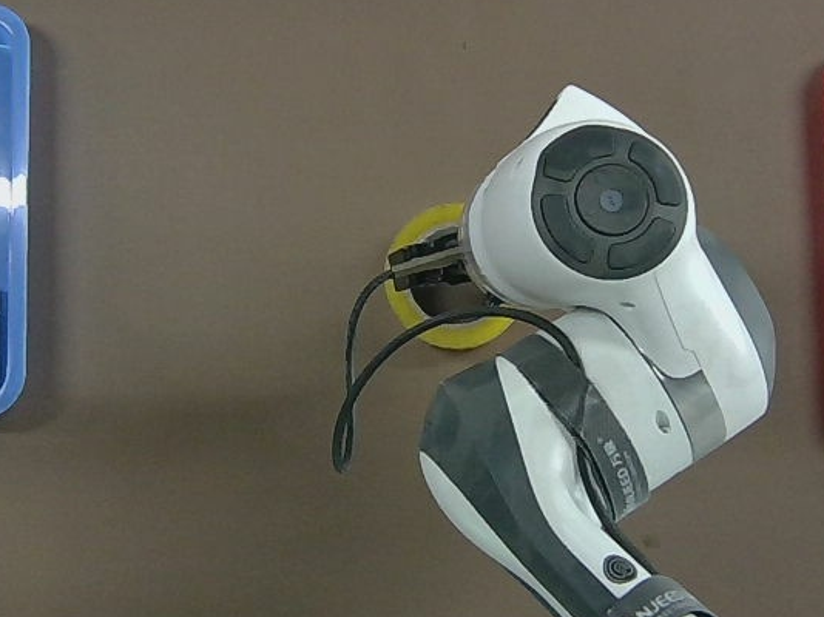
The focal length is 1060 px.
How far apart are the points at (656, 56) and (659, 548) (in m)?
0.40
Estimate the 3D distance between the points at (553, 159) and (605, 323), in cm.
8.7
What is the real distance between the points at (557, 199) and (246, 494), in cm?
49.0
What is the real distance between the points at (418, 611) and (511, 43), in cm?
46.4
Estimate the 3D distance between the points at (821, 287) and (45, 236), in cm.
62.8
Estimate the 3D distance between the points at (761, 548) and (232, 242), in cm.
49.0
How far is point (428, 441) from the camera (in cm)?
49.4
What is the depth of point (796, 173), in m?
0.87
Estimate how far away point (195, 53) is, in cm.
87.9
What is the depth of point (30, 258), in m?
0.85
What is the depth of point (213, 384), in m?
0.85
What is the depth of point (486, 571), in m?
0.84
